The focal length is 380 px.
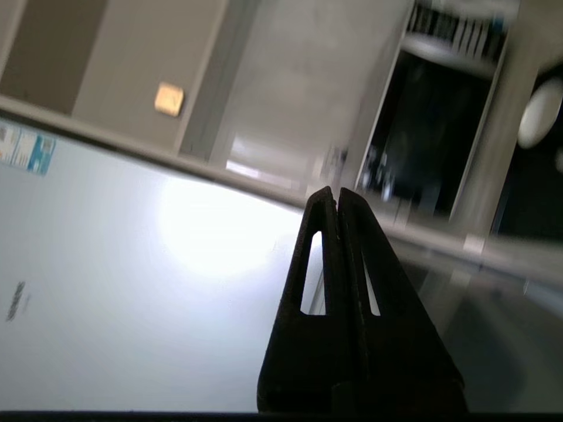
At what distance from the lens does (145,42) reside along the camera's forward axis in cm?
140.7

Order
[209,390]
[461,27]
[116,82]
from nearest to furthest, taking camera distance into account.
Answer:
1. [209,390]
2. [461,27]
3. [116,82]

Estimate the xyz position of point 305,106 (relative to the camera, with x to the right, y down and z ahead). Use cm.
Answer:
(9.3, -40.1, 146.1)

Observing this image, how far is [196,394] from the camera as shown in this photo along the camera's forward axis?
70.6cm

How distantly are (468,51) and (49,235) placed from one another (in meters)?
1.066

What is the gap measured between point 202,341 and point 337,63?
1171 millimetres

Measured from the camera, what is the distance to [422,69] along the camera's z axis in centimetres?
96.8

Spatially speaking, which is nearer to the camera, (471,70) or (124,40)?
(471,70)

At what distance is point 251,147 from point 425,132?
0.698 metres

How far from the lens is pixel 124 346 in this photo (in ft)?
2.358

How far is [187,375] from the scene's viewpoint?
2.325 ft

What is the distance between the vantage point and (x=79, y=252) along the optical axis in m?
0.733

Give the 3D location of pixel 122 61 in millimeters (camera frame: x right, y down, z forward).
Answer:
(-575, -540, 1404)

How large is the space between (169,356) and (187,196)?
30.1cm

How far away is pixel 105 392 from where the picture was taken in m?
0.712

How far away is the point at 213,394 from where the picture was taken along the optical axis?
0.706 metres

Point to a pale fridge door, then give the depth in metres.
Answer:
(102, 264), 0.730 metres

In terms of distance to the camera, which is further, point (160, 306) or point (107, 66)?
point (107, 66)
